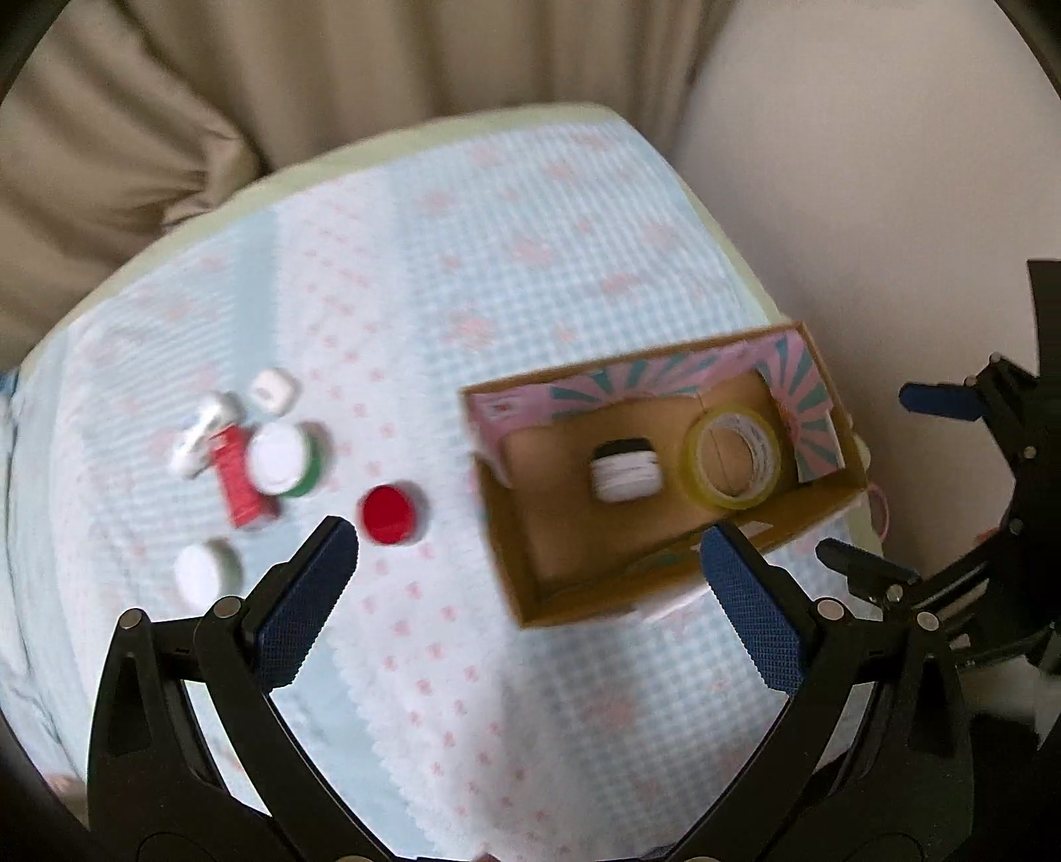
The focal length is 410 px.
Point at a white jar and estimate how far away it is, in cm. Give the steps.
Pixel: (625, 469)
Edge pixels: (591, 475), (658, 464)
Span in the image = √((658 − 591)² + (475 − 464)²) = 68 px
Real span ≈ 5.6 cm
Depth = focal length × real span / span in the image = 410 × 5.6 / 68 = 33.8 cm
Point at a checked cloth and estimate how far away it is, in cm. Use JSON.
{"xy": [504, 219], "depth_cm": 49.9}
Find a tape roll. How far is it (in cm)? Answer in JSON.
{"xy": [733, 457], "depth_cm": 39.1}
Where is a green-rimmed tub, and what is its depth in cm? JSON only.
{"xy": [289, 457], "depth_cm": 34.5}
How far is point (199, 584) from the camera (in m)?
0.316
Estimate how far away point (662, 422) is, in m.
0.393
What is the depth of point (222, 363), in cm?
42.1
